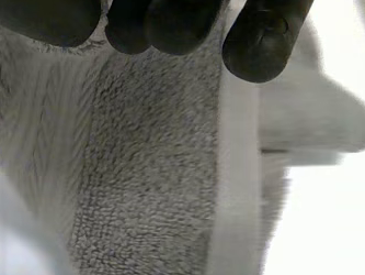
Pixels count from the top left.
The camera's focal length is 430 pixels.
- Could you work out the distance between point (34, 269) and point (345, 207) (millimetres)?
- 317 millimeters.
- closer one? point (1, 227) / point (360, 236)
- Point (1, 227).
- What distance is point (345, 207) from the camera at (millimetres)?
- 469 millimeters.
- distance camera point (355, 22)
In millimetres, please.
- 611 millimeters.
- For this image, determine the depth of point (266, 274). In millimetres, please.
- 391 millimeters.
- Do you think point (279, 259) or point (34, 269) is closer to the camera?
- Point (34, 269).
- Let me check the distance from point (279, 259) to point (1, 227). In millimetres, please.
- 238 millimeters.
